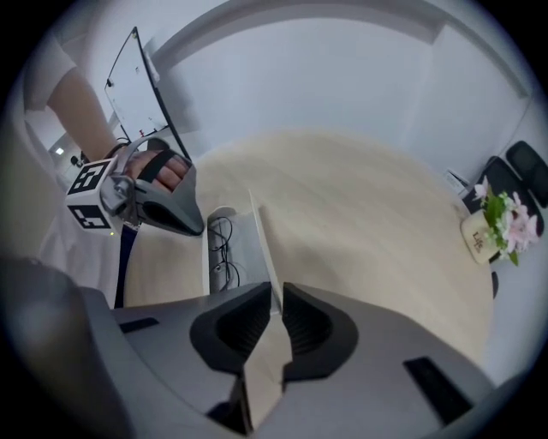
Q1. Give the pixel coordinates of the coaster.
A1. not visible

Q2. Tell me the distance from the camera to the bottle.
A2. not visible

Q3. How much distance separates the camera from point 372,277?
A3. 5.8 inches

